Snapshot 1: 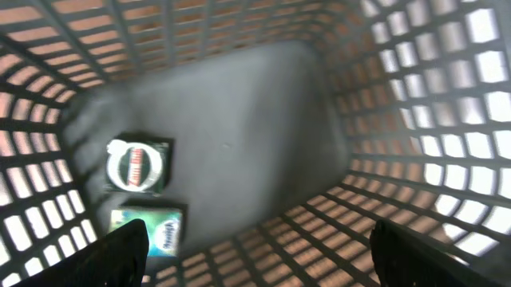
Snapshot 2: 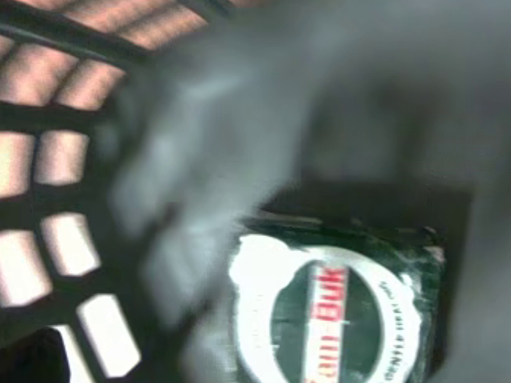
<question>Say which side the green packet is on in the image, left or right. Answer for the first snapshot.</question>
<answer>left</answer>
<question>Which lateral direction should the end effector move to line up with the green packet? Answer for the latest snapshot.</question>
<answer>right</answer>
